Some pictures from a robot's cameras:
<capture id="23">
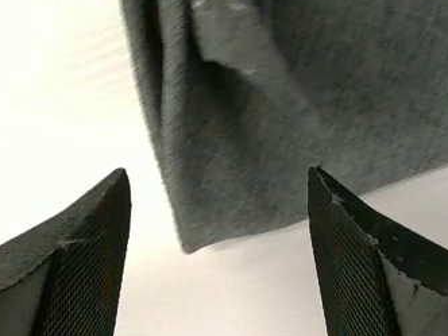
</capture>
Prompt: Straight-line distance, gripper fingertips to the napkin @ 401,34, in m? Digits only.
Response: 0.094

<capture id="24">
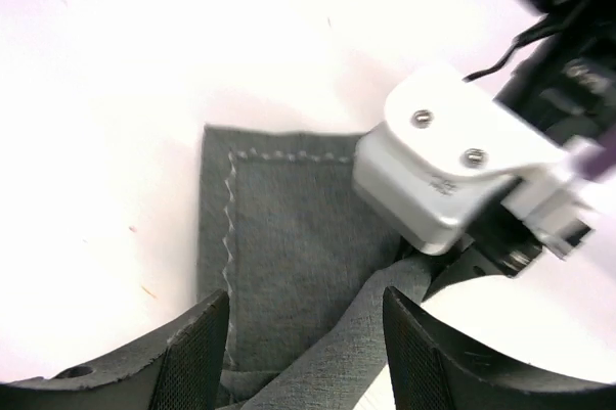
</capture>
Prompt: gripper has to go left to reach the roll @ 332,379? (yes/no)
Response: no

